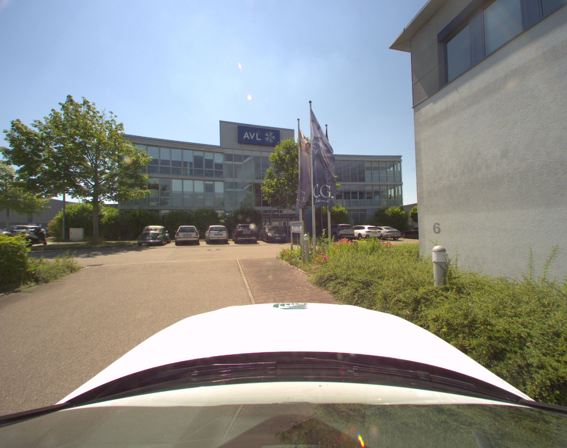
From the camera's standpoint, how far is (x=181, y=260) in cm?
956

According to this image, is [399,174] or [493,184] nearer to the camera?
[493,184]

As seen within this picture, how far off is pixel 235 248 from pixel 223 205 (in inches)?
559

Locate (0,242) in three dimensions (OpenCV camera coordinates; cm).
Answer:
(-710, 49, 526)

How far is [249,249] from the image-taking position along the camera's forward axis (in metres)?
14.1

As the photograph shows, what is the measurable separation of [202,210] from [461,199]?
72.5ft

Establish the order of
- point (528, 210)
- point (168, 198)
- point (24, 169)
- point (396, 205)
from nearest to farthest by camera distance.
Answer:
point (528, 210), point (24, 169), point (168, 198), point (396, 205)

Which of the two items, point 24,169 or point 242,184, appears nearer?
point 24,169

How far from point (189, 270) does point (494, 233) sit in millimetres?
9411

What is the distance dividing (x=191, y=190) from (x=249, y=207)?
25.1 ft

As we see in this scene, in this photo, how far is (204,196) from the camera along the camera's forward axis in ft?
85.3

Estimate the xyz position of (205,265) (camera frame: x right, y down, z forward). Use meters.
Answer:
(-3.06, 1.60, 7.93)

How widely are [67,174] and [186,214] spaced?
392 inches

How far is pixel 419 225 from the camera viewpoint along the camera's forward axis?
8446mm

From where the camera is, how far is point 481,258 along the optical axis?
6400mm

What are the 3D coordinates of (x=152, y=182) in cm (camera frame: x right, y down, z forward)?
(-1529, -448, 2401)

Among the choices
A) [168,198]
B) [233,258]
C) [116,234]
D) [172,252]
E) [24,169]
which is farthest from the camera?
[168,198]

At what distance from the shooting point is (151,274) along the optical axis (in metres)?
6.64

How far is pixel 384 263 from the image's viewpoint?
458 cm

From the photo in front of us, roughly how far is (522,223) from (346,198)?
32135mm

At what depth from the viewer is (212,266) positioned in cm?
796

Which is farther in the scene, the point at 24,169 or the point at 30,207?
the point at 30,207

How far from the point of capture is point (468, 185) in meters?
6.68
